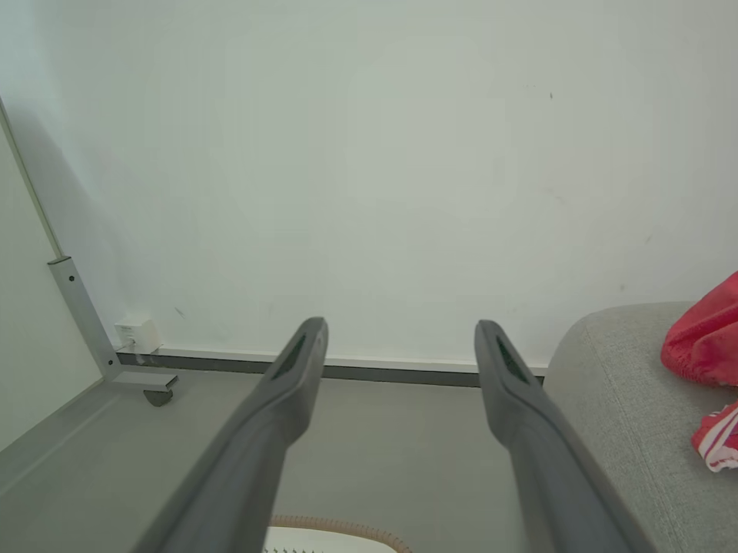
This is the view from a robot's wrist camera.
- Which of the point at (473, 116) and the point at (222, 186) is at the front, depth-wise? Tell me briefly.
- Going with the point at (473, 116).
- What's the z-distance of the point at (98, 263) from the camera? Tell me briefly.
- It's 102.3 cm away.
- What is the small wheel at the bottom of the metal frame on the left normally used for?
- Rolling the frame around
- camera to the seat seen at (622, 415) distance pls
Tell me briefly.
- 30.5 cm or so.
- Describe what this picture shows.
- Two gripper fingers reach into a view of a plain white wall and grey floor, with a wheeled white board on the left, a grey upholstered piece with red fabric on the right, and part of a white object with a brown rim at the bottom.
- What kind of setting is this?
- Indoor room with a grey floor
